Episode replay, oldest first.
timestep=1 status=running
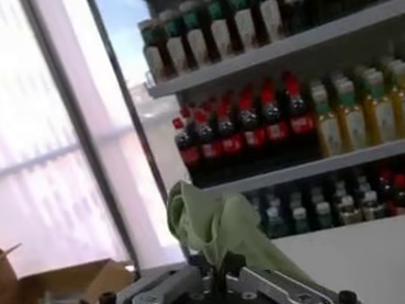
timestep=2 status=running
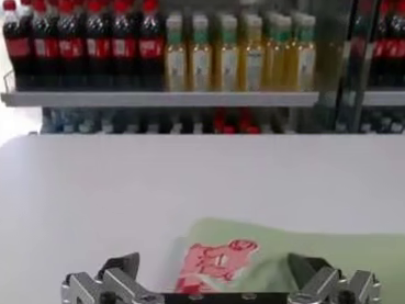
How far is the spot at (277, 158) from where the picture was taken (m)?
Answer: 0.46 m
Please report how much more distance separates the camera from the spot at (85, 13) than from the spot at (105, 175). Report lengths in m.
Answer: 0.56 m
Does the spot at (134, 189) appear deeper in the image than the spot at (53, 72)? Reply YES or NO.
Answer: NO
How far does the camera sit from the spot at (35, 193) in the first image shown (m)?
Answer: 2.11 m
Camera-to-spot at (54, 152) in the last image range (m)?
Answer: 0.46 m
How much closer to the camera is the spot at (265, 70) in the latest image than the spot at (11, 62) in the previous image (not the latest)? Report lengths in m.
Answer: 0.85 m
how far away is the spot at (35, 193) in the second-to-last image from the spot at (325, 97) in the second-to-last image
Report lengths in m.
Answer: 1.77 m
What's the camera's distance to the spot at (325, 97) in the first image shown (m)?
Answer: 1.03 m
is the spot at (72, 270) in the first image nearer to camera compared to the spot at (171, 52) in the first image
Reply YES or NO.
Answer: NO
